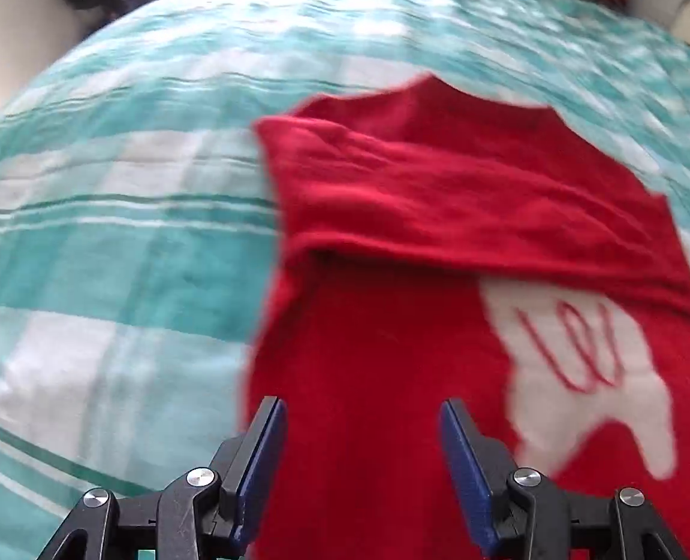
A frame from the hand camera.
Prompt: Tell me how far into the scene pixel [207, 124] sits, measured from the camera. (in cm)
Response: Somewhere near 27.7 cm.

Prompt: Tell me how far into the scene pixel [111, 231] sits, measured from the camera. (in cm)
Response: Somewhere near 21.0 cm.

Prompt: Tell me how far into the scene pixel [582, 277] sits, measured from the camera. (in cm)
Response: Somewhere near 19.7 cm.

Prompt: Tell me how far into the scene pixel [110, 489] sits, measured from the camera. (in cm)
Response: Somewhere near 11.6 cm.

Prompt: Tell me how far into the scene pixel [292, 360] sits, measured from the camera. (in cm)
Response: Somewhere near 15.7 cm.

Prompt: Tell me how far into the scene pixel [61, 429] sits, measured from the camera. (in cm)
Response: Somewhere near 12.8 cm.

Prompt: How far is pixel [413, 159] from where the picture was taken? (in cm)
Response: 25.5 cm.

